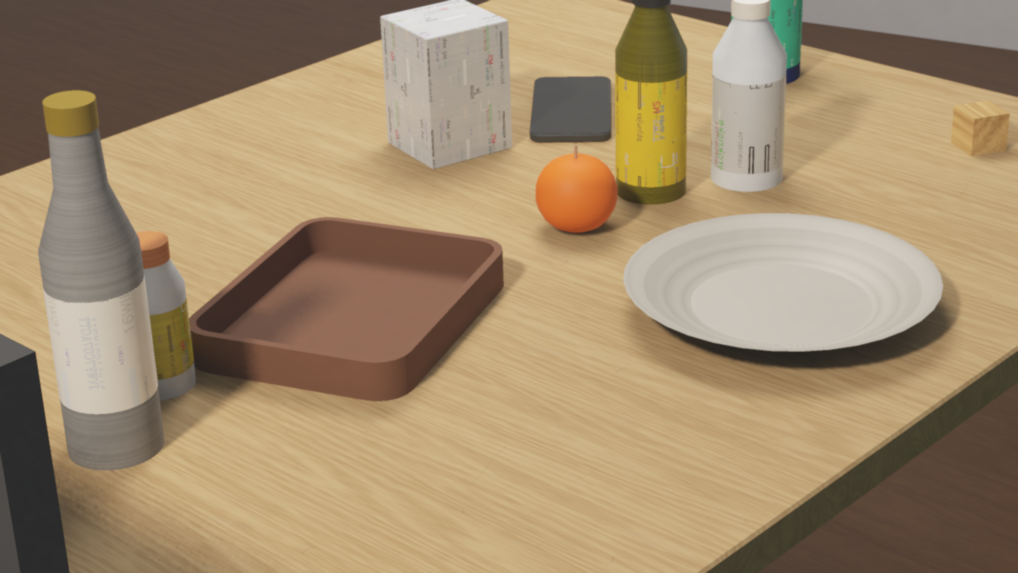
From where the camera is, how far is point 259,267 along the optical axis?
1396 mm

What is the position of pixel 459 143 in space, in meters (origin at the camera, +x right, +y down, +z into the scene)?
(-0.041, -0.119, 1.624)

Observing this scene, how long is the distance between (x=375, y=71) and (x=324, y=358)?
623 mm

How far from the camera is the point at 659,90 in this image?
4.918ft

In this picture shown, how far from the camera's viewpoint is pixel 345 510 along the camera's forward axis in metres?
1.152

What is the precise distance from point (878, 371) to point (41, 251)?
540mm

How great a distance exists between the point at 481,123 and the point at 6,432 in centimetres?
97.5

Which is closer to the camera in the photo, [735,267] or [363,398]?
[363,398]

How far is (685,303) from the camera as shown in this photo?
4.497 ft

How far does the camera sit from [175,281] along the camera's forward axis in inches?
49.55

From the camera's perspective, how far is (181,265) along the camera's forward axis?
1465mm

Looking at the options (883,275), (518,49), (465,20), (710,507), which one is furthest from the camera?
(518,49)

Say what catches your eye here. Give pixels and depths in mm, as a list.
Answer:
- plate [783, 282]: 1399 mm
- bottle [748, 101]: 1525 mm

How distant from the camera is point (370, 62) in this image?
1.864 meters

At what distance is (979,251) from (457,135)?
43.9 cm

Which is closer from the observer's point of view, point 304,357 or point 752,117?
point 304,357

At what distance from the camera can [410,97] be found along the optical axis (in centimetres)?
161.8

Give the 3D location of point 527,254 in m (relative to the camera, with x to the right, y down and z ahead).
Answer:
(0.014, -0.024, 1.464)
